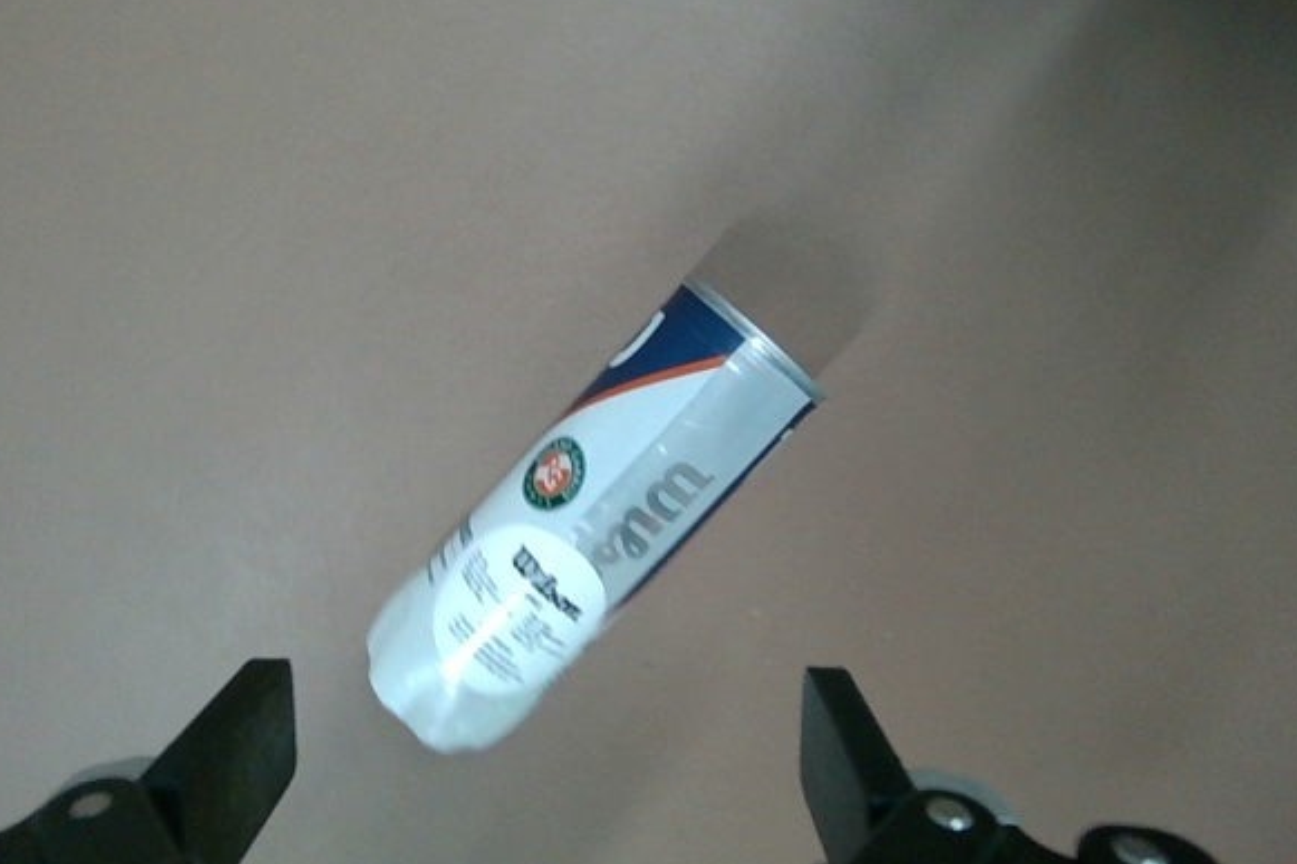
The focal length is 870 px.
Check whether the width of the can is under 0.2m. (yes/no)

Yes

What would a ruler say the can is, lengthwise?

0.207m

